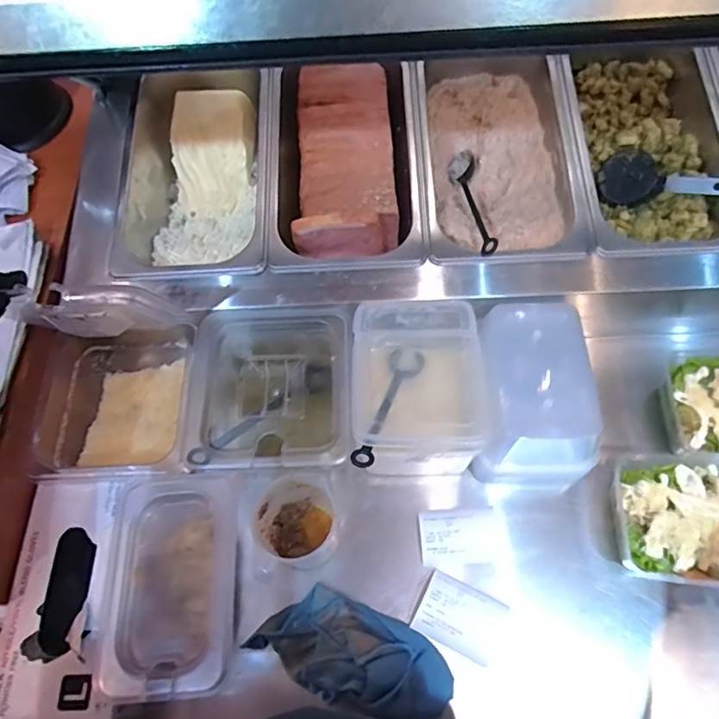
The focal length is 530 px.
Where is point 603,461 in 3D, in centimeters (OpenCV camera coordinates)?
(25.3, 10.6, 55.1)

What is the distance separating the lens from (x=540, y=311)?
1.735 feet

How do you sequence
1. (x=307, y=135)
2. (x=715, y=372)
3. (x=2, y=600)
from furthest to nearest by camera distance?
(x=307, y=135), (x=715, y=372), (x=2, y=600)

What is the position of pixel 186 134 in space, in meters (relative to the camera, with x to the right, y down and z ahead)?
(-0.219, -0.286, 0.675)

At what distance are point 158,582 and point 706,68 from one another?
0.804 metres

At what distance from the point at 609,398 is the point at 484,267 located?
0.727 feet

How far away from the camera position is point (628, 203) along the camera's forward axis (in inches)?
23.77

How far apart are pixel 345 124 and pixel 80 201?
31.6 centimetres

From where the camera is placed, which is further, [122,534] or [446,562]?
[446,562]

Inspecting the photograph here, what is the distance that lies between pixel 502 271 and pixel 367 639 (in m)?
0.378

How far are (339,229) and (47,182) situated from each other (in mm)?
346

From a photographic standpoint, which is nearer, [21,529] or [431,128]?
[21,529]

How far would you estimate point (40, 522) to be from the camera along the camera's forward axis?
498 mm

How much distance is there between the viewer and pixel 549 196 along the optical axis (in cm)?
61.4

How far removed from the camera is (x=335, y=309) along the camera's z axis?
56.0cm

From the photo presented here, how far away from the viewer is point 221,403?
0.539 metres

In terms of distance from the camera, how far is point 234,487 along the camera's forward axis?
479 mm

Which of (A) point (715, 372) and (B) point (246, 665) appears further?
(A) point (715, 372)

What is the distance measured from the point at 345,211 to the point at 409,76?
0.632 feet

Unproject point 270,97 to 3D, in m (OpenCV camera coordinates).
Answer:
(-0.105, -0.309, 0.629)

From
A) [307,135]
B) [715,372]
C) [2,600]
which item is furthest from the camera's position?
[307,135]

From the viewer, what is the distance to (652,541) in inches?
19.23

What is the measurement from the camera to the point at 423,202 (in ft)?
1.917
